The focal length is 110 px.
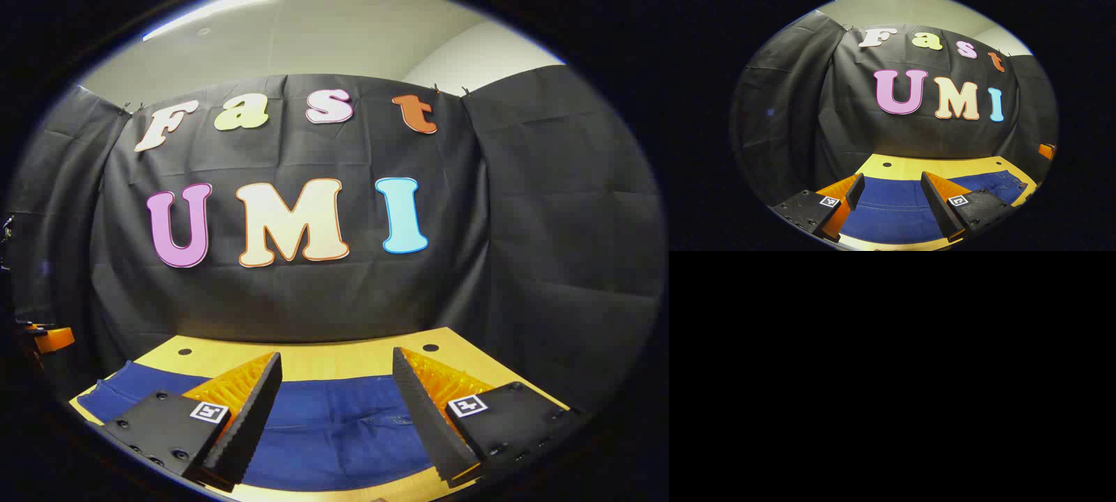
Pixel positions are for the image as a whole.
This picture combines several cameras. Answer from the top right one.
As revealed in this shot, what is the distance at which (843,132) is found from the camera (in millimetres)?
852

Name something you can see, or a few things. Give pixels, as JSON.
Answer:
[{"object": "jeans", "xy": [892, 213]}]
